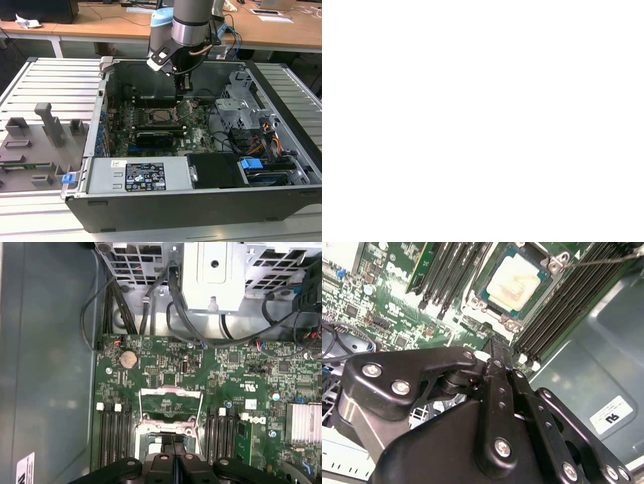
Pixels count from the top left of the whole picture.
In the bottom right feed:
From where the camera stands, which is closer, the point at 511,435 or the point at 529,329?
the point at 511,435

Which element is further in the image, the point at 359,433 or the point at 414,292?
the point at 414,292

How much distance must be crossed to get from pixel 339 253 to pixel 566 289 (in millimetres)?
217

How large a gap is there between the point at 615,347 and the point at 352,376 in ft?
0.640

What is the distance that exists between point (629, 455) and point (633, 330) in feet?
0.337

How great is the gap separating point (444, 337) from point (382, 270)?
9.0 cm

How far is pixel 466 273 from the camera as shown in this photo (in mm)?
194

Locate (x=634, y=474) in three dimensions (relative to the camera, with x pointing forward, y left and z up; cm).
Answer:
(12.3, -9.5, -7.0)

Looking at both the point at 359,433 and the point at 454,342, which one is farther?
the point at 454,342

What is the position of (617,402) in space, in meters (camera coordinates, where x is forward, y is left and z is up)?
(0.151, -0.103, -0.031)

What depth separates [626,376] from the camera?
15.4 centimetres

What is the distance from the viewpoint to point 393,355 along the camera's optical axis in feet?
0.270

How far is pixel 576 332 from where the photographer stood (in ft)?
0.743

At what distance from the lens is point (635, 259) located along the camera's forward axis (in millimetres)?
189

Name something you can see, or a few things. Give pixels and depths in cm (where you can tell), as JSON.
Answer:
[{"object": "socket", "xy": [536, 300], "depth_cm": 21.2}, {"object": "chip", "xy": [515, 285], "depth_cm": 19.5}, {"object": "levers", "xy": [621, 259]}]

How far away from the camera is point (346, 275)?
19.4 cm

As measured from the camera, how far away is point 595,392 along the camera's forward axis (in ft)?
0.561

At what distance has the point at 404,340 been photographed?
0.763ft
